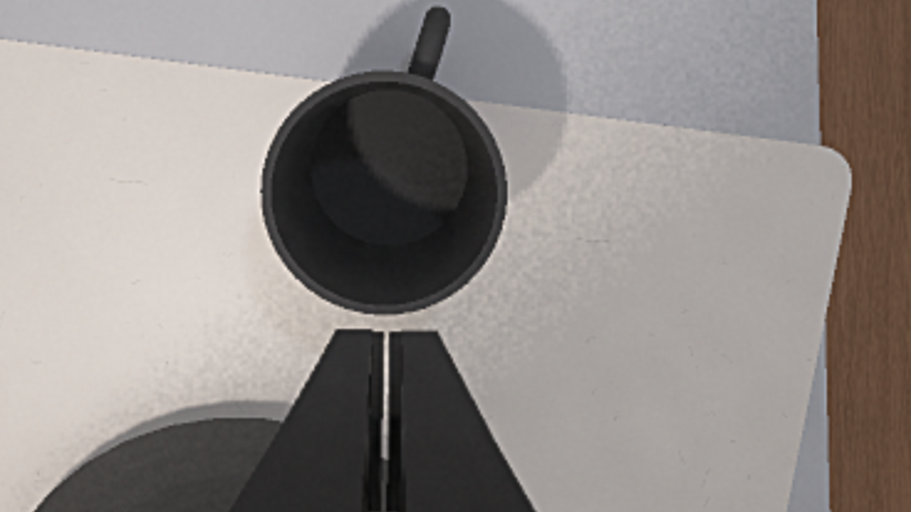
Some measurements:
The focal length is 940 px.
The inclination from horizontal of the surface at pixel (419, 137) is 0°.
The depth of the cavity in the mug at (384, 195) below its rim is 9 centimeters.
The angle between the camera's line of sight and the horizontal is 78°.
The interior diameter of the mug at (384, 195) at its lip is 8 centimeters.
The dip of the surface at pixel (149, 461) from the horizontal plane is 14°.
